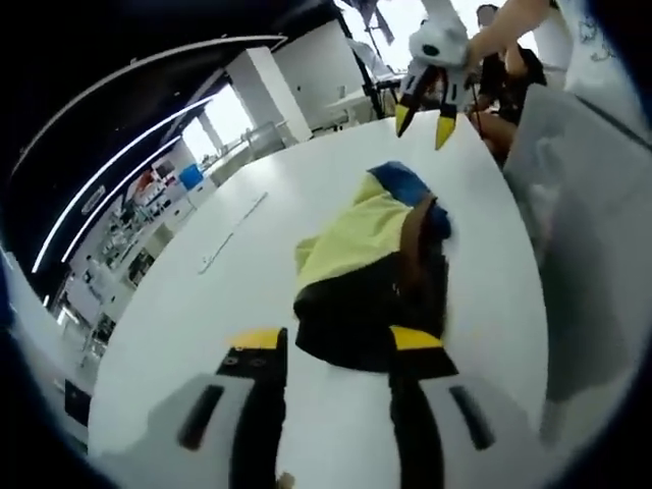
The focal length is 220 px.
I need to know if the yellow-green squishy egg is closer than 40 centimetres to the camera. Not in view
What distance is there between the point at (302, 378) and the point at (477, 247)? 23.3 centimetres
